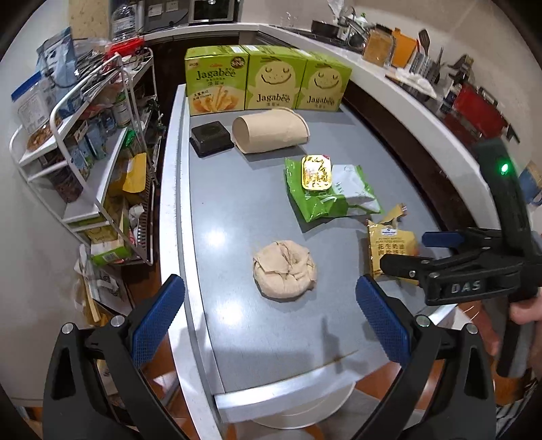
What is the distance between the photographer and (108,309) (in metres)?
0.467

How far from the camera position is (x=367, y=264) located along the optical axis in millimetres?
206

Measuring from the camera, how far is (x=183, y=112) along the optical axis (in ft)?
1.028

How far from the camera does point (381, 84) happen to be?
0.272m

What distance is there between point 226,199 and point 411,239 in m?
0.207

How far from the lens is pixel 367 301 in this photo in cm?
9.3

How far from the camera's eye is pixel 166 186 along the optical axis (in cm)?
20.6

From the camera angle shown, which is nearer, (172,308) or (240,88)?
(172,308)

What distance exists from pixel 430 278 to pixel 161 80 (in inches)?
58.25

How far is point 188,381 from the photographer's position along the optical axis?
4.47 inches

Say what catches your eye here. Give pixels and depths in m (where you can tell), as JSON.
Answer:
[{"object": "paper cup", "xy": [271, 130], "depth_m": 0.245}, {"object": "black tub", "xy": [212, 137], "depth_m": 0.254}, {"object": "white wire rack", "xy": [110, 159]}, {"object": "grey table", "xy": [236, 210], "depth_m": 0.223}, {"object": "small gold tub", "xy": [316, 171], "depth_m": 0.234}, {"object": "cluttered counter", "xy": [423, 78]}]

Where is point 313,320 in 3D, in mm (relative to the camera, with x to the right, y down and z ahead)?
(40, 89, 169)

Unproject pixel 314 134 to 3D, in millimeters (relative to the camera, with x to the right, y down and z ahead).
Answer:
(76, -147, 325)

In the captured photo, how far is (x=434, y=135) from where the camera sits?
207 millimetres

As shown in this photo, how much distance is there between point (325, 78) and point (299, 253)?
33.3cm

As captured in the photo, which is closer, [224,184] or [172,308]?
[172,308]

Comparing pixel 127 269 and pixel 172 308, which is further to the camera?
pixel 127 269

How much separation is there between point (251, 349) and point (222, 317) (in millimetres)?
37
